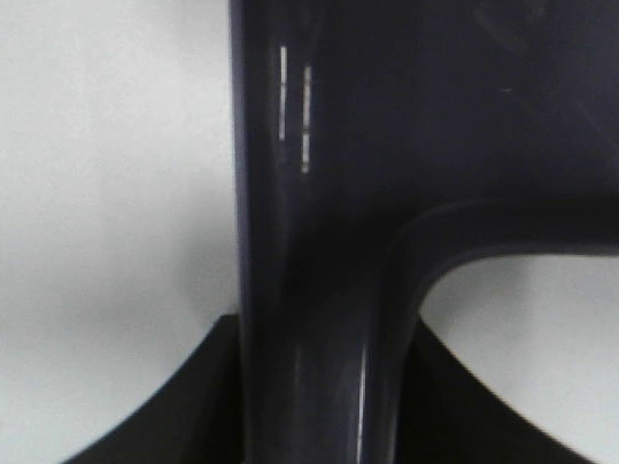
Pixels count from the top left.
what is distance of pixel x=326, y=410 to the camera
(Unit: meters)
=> ~0.125 meters
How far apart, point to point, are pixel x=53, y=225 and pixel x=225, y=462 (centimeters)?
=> ~5.4 centimeters
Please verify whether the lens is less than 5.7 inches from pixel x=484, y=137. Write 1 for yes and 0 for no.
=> 1
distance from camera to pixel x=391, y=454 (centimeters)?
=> ~12.6 centimeters
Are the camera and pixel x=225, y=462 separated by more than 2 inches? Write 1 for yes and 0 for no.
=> 1
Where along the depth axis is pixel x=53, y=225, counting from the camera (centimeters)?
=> ~10.9 centimeters
